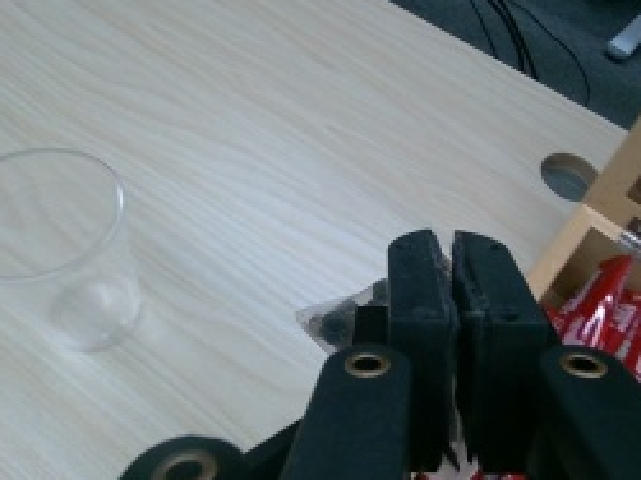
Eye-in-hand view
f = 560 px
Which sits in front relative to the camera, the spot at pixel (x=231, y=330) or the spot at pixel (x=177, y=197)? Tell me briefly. Looks like the spot at pixel (x=231, y=330).
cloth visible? No.
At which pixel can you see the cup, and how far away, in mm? (x=34, y=241), 295 millimeters
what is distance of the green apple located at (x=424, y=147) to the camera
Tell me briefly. I'd need a view that shows the green apple, and this one doesn't.
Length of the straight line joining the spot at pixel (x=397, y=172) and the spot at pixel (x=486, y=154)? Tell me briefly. Looks like 74 millimeters.
